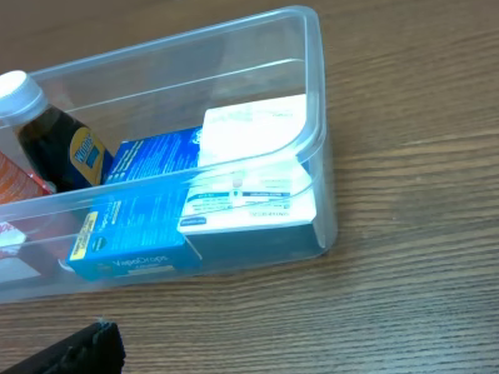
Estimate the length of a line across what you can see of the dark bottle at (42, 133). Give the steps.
Physical size ≈ 3.6 cm
Opposite edges: (25, 152), (64, 112)
Size in pixels = sqrt((64 - 25)^2 + (152 - 112)^2) = 56 px
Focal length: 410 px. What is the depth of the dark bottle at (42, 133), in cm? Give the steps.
Depth = focal length * physical size / size in pixels = 410 * 3.6 / 56 = 26.4 cm
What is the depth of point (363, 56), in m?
0.370
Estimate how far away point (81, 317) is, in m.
0.265
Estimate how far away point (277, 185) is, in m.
0.234
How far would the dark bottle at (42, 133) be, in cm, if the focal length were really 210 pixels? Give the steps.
Depth = focal length * physical size / size in pixels = 210 * 3.6 / 56 = 13.5 cm
